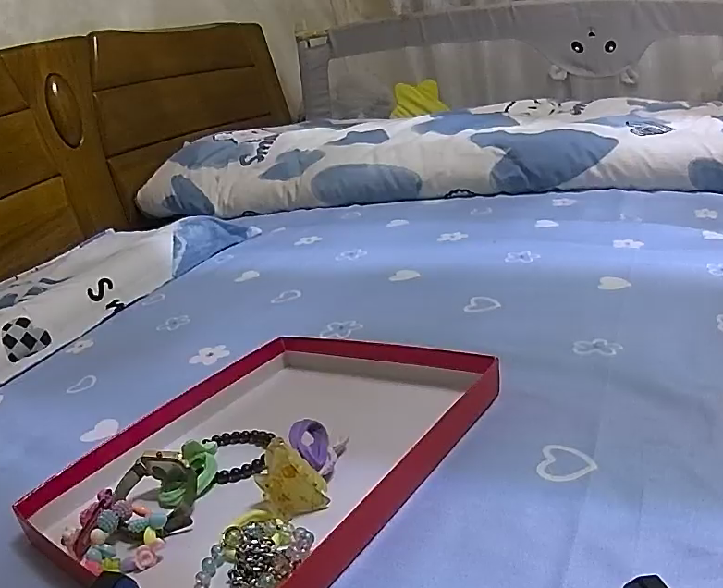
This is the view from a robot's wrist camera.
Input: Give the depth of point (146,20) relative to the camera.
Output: Roughly 1.47m.
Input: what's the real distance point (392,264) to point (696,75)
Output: Close to 1.28m.
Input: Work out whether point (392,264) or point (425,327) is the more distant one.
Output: Point (392,264) sits farther back.
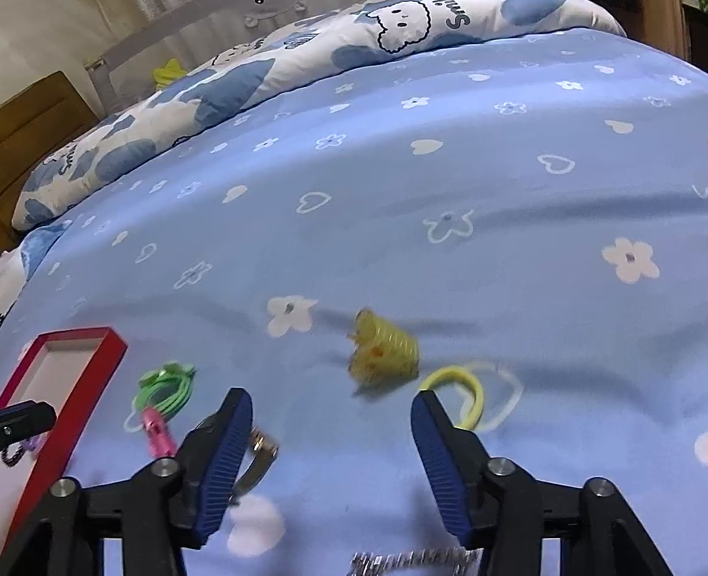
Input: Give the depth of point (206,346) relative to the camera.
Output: Roughly 0.27m.
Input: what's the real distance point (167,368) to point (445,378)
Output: Close to 0.19m.
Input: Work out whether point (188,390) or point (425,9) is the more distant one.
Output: Point (425,9) sits farther back.
